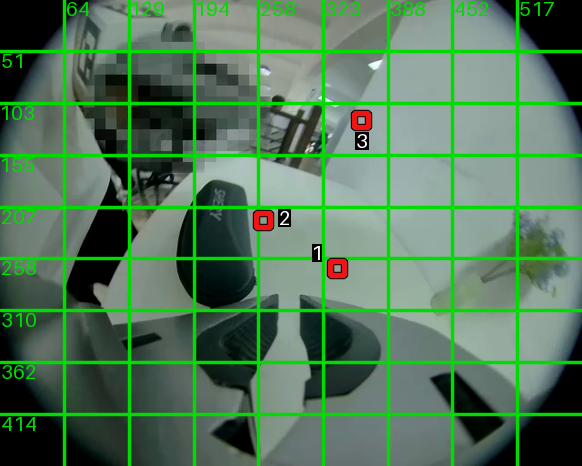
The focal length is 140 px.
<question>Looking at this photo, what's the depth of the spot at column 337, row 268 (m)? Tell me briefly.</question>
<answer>It's 0.214 m away.</answer>
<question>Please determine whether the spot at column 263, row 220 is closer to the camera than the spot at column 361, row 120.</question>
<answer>yes</answer>
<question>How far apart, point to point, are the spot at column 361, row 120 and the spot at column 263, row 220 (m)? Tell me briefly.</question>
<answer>Roughly 0.828 m.</answer>
